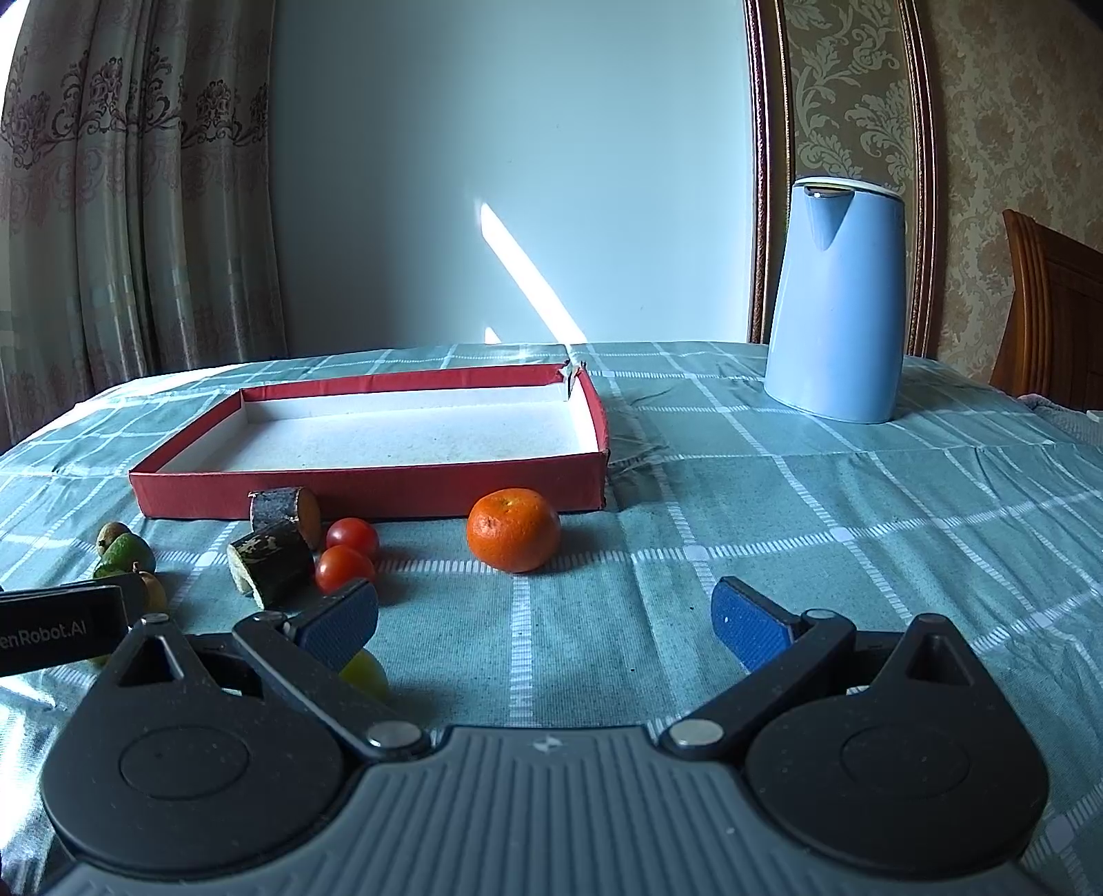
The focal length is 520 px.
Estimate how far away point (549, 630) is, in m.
0.204
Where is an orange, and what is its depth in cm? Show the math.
Location: (512, 528)
Opposite edges: (466, 531), (560, 531)
Size in pixels = 560 − 466 = 94 px
True size ≈ 4.4 cm
Distance = focal length × true size / size in pixels = 520 × 4.4 / 94 = 24.3 cm
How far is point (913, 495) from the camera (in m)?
0.292
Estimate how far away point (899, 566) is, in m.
0.226
